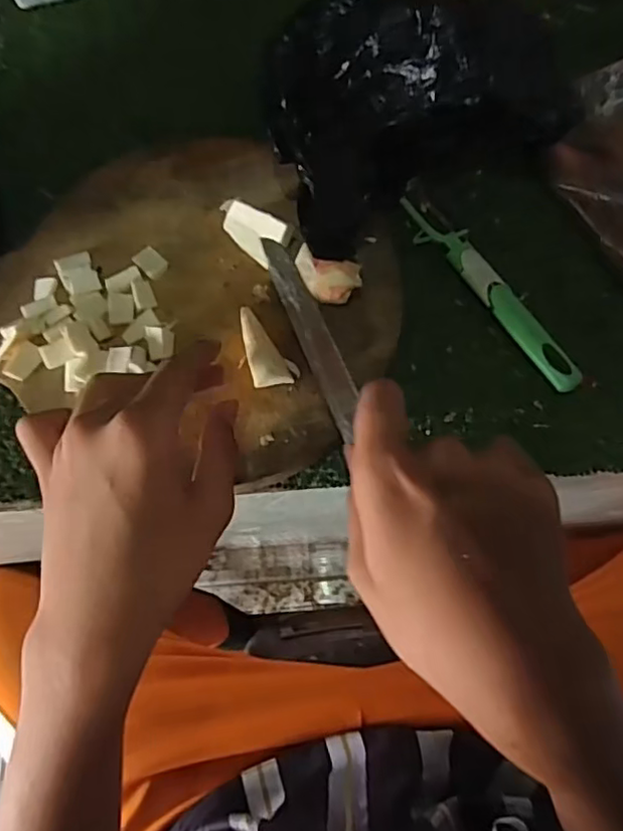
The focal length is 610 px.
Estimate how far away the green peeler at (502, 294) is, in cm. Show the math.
Edges: (402, 197), (580, 384)
True size: about 16.2 cm
Size in pixels = sqrt((580 - 402)^2 + (384 - 197)^2) = 258 px
Distance from the camera = focal length * true size / size in pixels = 610 * 16.2 / 258 = 38.3 cm
